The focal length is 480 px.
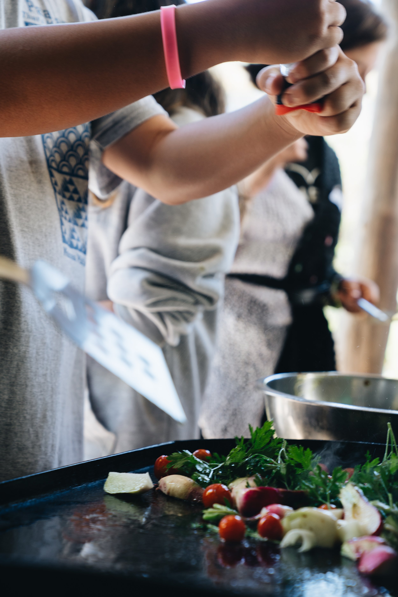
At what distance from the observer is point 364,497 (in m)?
0.49

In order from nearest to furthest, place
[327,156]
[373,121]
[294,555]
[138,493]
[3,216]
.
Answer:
[294,555]
[138,493]
[3,216]
[373,121]
[327,156]

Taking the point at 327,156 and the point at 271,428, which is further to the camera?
the point at 327,156

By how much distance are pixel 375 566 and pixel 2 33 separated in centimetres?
61

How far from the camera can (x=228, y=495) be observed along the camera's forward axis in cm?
53

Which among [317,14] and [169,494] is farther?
[169,494]

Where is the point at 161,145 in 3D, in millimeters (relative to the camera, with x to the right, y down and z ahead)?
(-67, -278, 866)

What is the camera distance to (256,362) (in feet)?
4.75

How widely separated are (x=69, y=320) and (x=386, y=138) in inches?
39.6

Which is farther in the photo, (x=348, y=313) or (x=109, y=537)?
(x=348, y=313)

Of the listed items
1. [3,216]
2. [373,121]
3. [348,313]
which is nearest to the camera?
[3,216]

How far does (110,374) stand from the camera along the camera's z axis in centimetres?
116

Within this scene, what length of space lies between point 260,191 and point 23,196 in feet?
2.47

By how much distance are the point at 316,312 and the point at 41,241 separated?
1.03 m

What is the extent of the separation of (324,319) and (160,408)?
66cm

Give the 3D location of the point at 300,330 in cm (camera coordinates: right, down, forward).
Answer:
(32, 10, 150)

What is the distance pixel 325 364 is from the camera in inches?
56.9

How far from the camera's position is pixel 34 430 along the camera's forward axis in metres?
0.71

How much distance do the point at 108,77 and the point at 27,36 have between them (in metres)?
0.09

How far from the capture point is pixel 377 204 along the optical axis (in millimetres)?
1458

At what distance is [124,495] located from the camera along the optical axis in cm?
55

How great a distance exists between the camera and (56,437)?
78 cm

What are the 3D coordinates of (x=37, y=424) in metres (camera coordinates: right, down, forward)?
(-0.24, 0.19, 0.72)
